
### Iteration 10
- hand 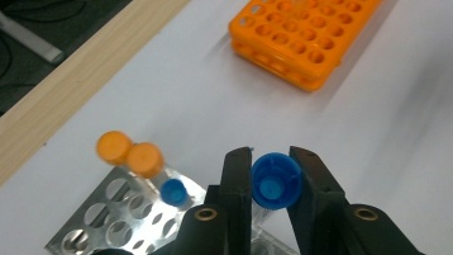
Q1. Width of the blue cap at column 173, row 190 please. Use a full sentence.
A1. The real-world width of the blue cap at column 173, row 190 is close to 0.5 in.

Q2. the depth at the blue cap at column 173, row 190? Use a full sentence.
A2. The distance from the camera to the blue cap at column 173, row 190 is 6.4 in.


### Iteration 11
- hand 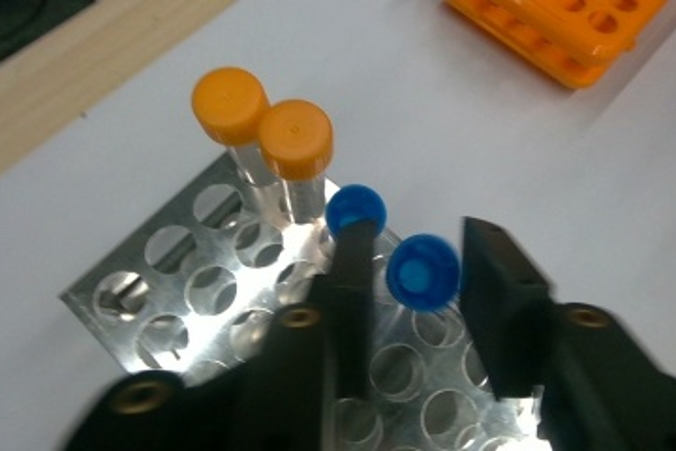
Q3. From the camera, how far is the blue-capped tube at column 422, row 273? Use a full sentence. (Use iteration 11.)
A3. The estimated depth of the blue-capped tube at column 422, row 273 from the camera is 3.3 in.

